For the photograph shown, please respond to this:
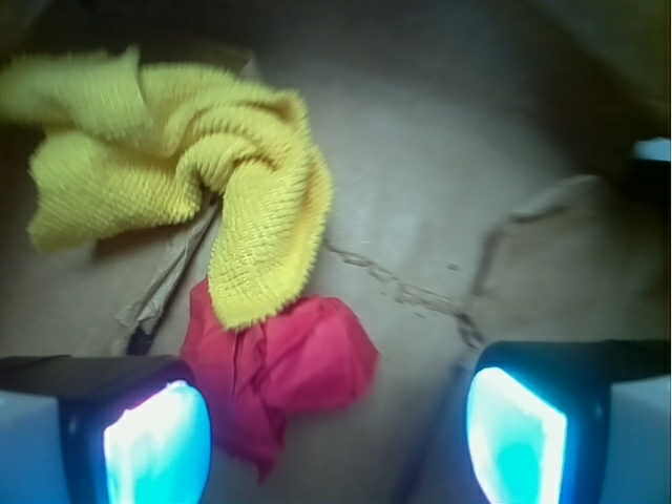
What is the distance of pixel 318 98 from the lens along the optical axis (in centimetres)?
13.8

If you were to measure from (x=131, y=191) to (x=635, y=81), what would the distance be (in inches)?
5.98

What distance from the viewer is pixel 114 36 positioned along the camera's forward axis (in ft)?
0.447

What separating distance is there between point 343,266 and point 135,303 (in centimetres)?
7.4

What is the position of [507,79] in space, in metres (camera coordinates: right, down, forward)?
(0.072, -0.068, 0.127)

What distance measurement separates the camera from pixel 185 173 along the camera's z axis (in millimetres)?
107

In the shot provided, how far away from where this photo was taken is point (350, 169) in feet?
0.443

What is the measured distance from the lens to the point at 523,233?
0.122 meters

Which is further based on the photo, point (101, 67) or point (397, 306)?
point (397, 306)

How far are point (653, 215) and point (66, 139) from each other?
0.665 ft

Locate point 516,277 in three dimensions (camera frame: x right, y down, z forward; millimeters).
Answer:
(72, 8, 125)

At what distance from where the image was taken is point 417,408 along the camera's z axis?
4.82 inches

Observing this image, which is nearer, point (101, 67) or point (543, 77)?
point (101, 67)

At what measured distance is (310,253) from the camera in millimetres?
94

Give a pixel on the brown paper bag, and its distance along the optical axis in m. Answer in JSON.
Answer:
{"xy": [452, 156], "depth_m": 0.135}

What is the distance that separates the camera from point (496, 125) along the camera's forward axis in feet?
0.440

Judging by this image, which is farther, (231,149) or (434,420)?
(434,420)

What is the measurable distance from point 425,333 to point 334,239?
4.8cm
